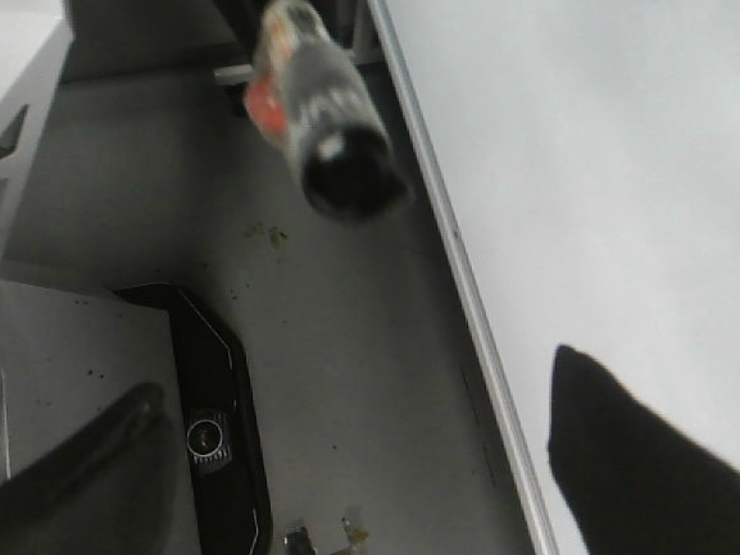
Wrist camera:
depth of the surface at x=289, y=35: 14.2 centimetres.
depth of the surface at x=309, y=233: 121.5 centimetres.
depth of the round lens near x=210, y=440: 88.4 centimetres.
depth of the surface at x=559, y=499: 41.3 centimetres.
